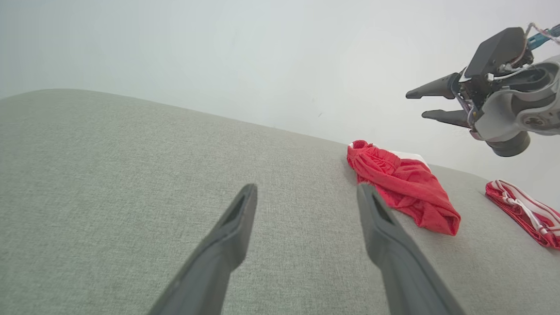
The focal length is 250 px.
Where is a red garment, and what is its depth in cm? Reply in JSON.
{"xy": [408, 185], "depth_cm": 30.7}
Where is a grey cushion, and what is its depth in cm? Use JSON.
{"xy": [112, 172], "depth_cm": 24.2}
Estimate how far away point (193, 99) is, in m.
0.649
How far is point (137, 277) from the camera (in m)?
0.176
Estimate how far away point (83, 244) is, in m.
0.181
